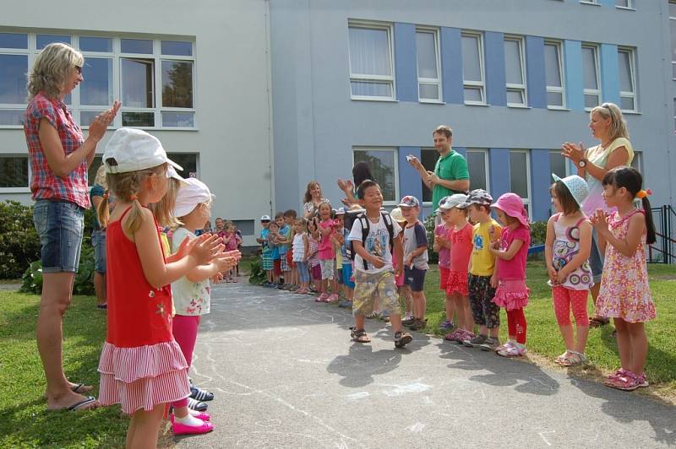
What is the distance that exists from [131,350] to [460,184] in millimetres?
5019

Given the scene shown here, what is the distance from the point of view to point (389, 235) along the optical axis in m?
6.11

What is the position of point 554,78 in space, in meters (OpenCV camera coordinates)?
(7.51, -5.05, 20.30)

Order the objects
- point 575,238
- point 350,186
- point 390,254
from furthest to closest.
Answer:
point 350,186 > point 390,254 > point 575,238

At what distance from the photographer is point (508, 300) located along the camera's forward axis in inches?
209

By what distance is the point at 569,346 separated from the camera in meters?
5.00

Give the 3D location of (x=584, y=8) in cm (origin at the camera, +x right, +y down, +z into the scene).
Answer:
(863, -757, 2055)

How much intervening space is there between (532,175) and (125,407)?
743 inches

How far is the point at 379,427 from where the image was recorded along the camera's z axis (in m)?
3.51

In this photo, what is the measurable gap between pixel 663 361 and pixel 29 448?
458 cm

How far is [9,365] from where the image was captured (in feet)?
16.6

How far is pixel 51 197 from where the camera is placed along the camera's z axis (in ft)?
12.5

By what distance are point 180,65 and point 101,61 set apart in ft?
7.78

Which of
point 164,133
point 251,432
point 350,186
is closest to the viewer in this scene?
point 251,432

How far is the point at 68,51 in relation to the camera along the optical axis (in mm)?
3906

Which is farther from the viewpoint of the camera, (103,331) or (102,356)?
(103,331)

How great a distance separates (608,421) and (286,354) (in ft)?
9.42

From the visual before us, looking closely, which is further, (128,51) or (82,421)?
(128,51)

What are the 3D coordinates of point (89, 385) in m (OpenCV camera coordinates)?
(-1.85, 1.20, 4.35)

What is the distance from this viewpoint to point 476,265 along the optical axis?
227 inches

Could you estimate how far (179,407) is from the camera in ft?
11.4

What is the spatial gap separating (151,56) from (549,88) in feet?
43.5

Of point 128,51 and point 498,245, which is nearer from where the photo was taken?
point 498,245
